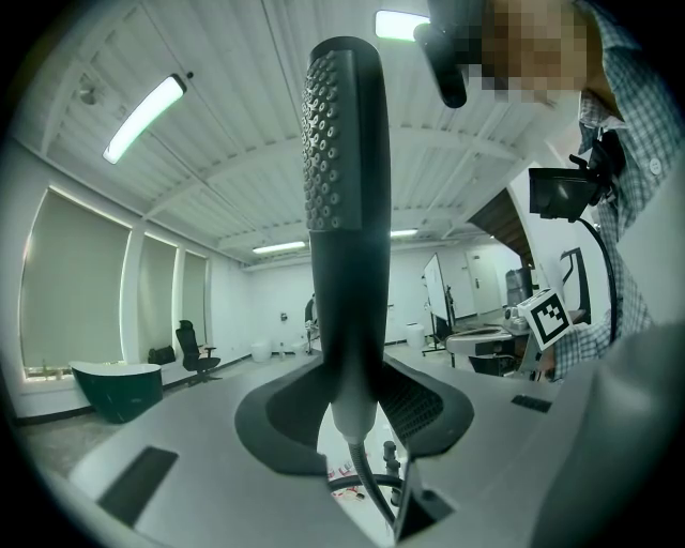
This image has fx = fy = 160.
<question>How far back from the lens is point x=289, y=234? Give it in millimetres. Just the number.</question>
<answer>3112</answer>
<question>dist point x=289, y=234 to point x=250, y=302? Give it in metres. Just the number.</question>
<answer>2.767</answer>
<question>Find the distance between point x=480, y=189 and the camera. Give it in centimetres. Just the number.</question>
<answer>223.2</answer>
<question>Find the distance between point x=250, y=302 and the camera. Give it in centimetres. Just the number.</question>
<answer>443.0</answer>
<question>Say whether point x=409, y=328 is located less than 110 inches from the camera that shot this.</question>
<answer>no</answer>
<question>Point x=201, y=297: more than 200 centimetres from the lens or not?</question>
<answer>yes</answer>
